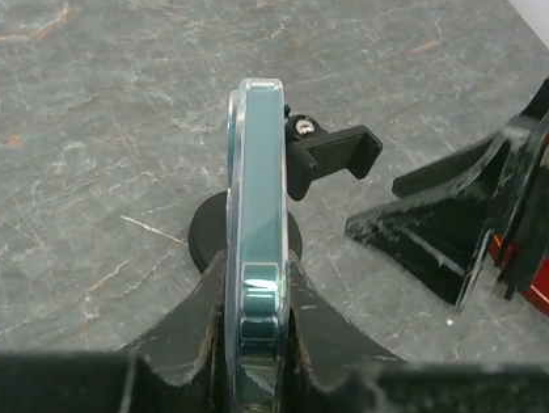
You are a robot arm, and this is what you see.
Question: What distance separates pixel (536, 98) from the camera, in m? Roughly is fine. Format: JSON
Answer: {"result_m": 0.28}

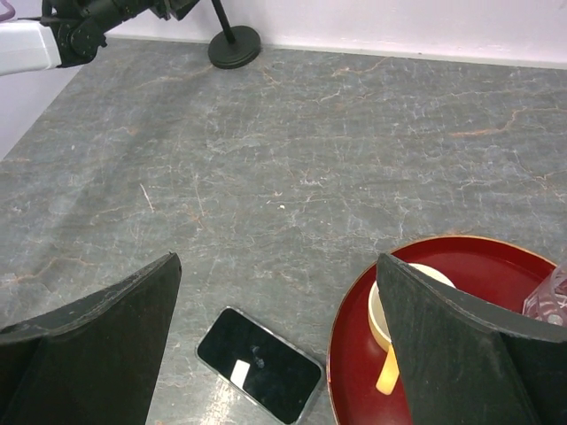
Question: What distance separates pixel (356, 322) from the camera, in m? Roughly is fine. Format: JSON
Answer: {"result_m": 0.41}

